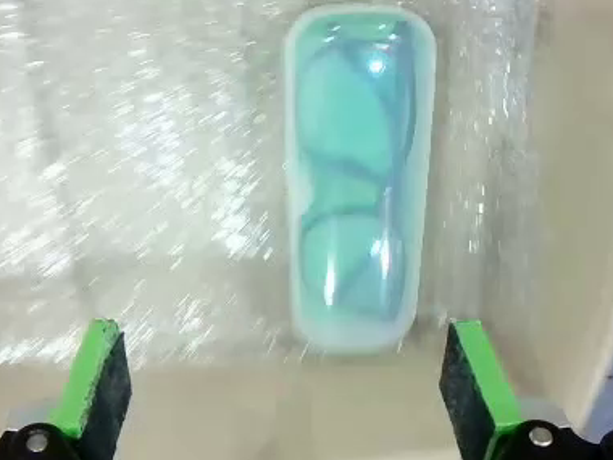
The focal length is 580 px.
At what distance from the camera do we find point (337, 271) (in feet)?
0.850

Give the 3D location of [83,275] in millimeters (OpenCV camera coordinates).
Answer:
(-111, 23, 274)

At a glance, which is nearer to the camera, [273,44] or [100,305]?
[273,44]

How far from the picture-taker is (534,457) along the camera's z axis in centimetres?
8.9

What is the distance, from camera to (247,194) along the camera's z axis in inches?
10.40

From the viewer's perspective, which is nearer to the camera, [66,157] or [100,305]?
[66,157]

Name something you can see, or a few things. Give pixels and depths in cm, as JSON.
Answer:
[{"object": "mint-green case", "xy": [357, 176], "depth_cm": 23.5}]

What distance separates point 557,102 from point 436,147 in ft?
0.194

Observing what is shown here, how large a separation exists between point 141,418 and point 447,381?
0.586 feet

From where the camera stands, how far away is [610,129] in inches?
7.36

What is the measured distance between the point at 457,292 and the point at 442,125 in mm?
89

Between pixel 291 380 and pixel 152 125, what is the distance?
13.8 centimetres

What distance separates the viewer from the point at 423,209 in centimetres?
24.6

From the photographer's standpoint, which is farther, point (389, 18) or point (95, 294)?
point (95, 294)

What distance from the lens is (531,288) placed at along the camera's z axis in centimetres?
25.1

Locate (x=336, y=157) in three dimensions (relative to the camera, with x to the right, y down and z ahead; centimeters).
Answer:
(1.2, -2.9, 23.3)

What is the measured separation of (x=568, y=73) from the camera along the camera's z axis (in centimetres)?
20.5

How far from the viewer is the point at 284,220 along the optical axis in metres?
0.270
